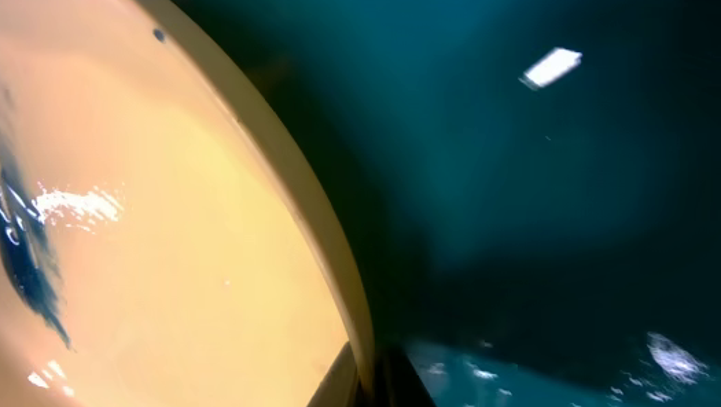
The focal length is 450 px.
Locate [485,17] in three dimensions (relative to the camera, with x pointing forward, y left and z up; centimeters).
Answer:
(7.7, -2.2, 3.2)

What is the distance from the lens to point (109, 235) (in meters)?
0.118

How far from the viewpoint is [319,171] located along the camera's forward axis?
4.12 inches

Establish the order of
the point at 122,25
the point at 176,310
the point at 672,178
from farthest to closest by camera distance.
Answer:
1. the point at 176,310
2. the point at 122,25
3. the point at 672,178

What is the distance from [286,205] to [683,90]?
2.76 inches

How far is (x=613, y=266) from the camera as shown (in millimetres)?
79

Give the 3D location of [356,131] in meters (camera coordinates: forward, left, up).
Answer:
(0.097, 0.001, 0.016)

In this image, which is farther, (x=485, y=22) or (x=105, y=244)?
(x=105, y=244)

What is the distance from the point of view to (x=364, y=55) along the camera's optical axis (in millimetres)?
90

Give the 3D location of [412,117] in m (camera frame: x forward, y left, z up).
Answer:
(0.089, -0.011, 0.017)

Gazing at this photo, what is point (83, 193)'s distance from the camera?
0.115m

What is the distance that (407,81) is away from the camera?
87mm

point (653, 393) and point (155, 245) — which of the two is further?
point (155, 245)

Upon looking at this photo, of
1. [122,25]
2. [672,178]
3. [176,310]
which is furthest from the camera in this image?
[176,310]

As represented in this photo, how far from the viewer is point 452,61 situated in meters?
0.082

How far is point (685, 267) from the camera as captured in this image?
73mm

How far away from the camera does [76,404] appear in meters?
0.157

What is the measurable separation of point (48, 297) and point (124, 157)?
6.9cm

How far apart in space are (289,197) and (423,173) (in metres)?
0.028

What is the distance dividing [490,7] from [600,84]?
2.2 cm

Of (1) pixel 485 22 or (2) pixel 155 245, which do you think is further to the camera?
(2) pixel 155 245

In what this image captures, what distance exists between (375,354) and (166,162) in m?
0.062

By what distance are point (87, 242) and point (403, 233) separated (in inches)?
3.43
